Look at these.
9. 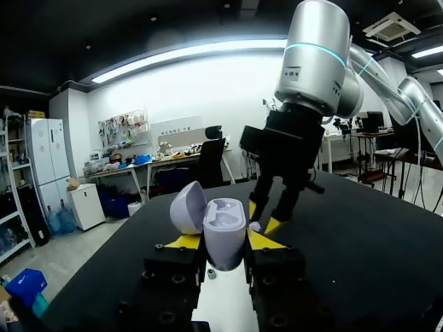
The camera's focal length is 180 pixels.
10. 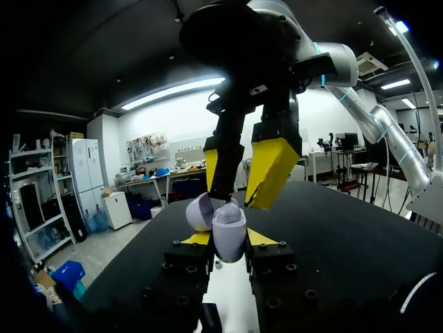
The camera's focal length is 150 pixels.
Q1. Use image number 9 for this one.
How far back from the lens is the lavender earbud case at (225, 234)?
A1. About 0.09 meters

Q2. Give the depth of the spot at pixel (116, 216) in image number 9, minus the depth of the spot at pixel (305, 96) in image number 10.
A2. -0.50 meters

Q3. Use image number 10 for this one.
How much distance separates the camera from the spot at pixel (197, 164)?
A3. About 3.02 meters

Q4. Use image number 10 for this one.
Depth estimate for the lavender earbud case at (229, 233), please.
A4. About 0.09 meters

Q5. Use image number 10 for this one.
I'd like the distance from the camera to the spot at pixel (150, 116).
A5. About 2.93 meters

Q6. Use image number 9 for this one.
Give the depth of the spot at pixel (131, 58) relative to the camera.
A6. About 2.49 meters

